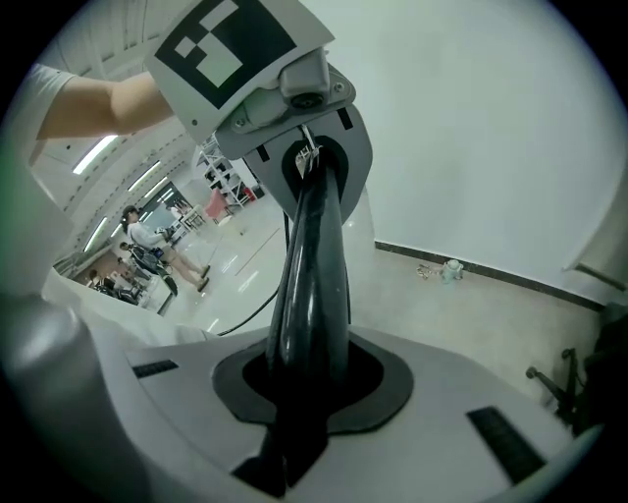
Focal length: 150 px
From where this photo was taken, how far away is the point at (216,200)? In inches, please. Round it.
140 inches

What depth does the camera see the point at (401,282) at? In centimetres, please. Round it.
97 centimetres

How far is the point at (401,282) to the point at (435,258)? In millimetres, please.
308 millimetres

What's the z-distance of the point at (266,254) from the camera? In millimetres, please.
1849 millimetres

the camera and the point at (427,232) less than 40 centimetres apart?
nope

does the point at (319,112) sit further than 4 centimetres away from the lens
yep

